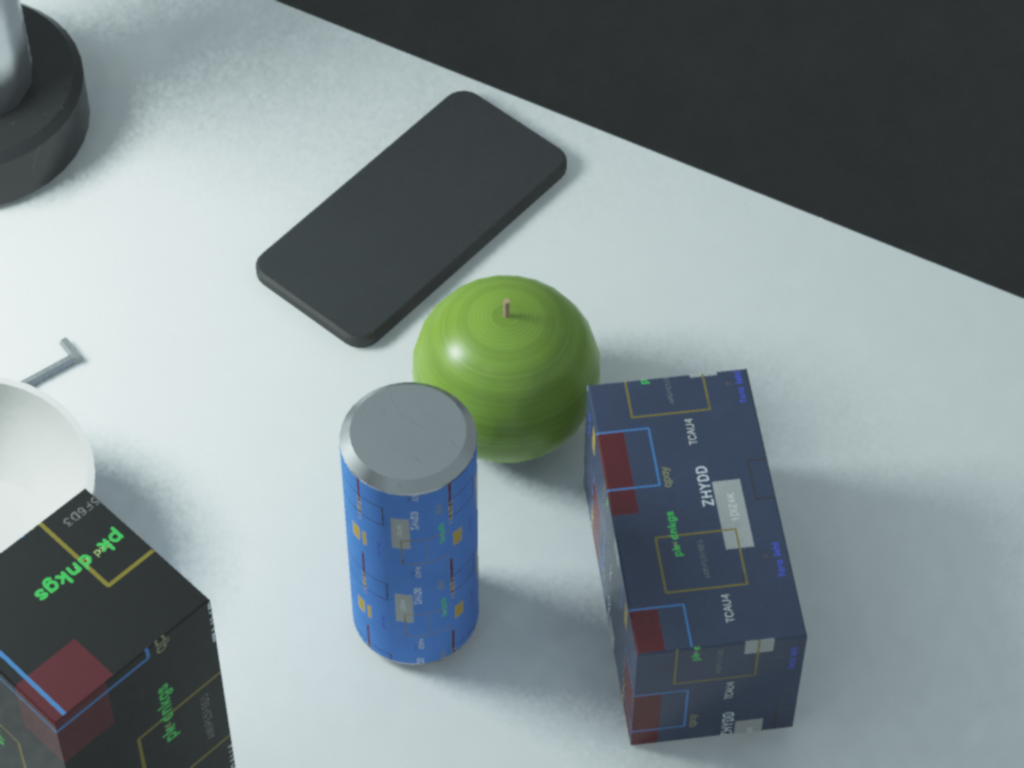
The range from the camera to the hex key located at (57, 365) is 1.29 meters.
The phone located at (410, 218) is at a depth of 1.34 meters.
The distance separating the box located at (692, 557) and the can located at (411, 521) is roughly 0.12 meters.
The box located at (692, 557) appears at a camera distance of 1.15 meters.
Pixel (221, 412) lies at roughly 1.28 meters from the camera.
